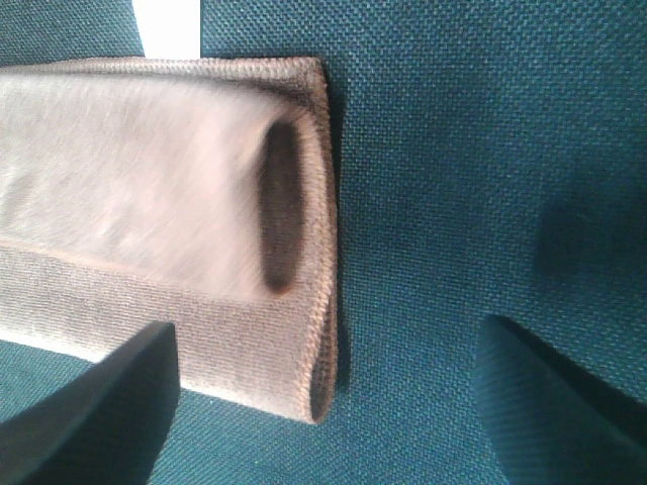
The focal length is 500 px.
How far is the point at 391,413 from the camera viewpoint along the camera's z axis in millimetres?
182

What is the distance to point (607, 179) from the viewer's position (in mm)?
140

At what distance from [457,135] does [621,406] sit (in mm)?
89

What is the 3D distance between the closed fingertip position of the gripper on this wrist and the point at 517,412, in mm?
43

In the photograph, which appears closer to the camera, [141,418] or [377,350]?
[141,418]

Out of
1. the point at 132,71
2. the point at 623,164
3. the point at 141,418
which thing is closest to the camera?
the point at 141,418

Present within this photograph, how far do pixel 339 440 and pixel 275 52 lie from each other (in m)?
0.142

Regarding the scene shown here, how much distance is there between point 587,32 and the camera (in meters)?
0.131

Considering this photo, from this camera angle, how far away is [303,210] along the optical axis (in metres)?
0.159

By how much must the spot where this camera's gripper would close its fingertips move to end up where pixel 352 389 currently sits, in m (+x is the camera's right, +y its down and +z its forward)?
(0.010, 0.029, 0.065)

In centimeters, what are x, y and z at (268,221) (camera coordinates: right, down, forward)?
(-1.8, -0.1, 16.1)

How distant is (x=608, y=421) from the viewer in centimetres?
7.5

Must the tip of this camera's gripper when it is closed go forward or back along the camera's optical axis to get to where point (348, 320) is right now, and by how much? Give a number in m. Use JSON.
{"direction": "forward", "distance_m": 0.058}

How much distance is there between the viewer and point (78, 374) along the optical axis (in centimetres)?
24.0

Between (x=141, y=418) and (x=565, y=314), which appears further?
(x=565, y=314)

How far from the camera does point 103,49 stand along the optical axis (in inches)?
7.14

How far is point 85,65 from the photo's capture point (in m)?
0.180

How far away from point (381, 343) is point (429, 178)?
6.1 cm

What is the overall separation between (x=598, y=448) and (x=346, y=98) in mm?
114

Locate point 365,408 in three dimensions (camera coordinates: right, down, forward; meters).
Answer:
(0.015, 0.067, 0.185)

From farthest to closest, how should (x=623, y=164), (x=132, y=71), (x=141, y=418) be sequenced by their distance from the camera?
(x=132, y=71) → (x=623, y=164) → (x=141, y=418)

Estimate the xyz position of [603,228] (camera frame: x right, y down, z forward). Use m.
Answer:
(0.078, 0.001, 0.142)

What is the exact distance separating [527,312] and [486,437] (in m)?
0.046

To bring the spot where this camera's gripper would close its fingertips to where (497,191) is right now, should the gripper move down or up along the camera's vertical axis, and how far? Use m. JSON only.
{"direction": "up", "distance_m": 0.041}

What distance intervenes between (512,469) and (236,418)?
13.4cm

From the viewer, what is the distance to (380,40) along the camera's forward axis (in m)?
0.149
